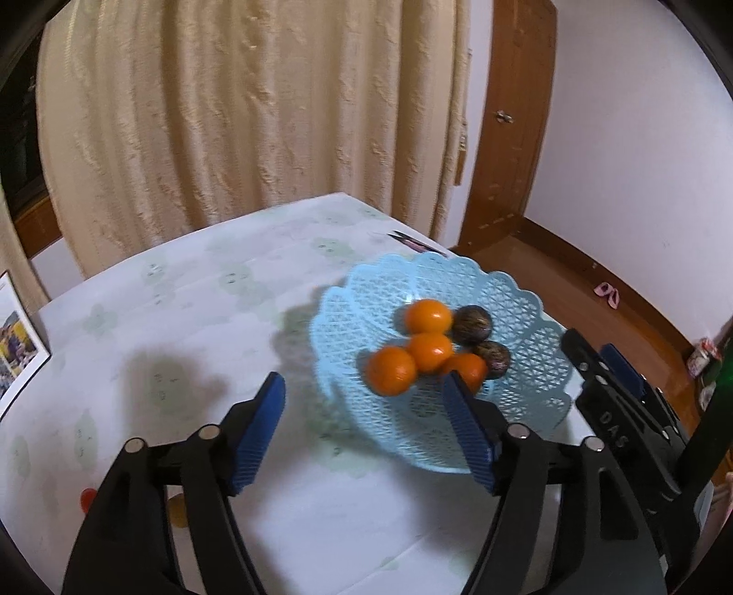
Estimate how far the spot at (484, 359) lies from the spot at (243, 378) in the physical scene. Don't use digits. twenty-one centimetres
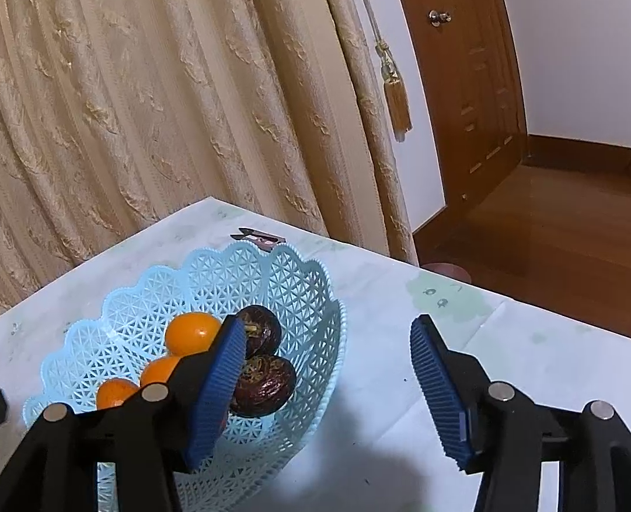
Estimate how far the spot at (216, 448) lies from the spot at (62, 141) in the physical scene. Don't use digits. seventy-three centimetres
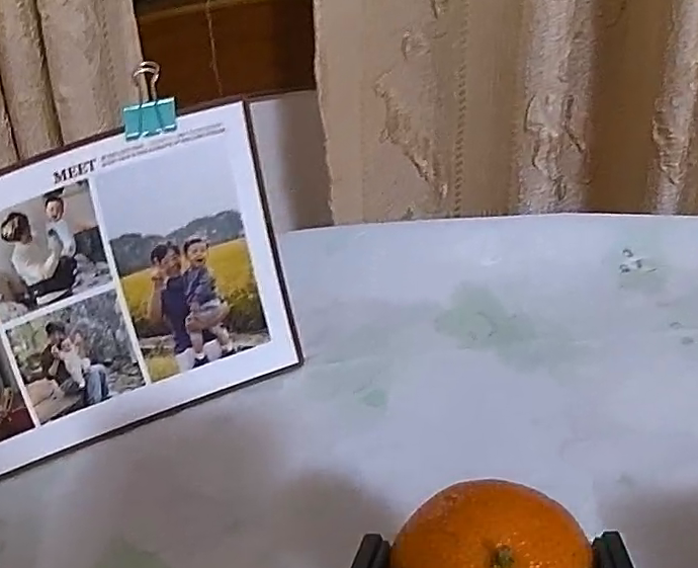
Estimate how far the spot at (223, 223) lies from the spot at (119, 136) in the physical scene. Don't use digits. seven centimetres
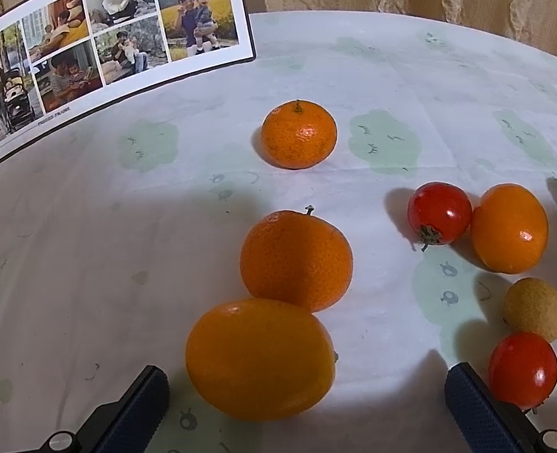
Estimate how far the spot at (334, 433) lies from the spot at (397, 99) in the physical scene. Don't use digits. twenty-three centimetres
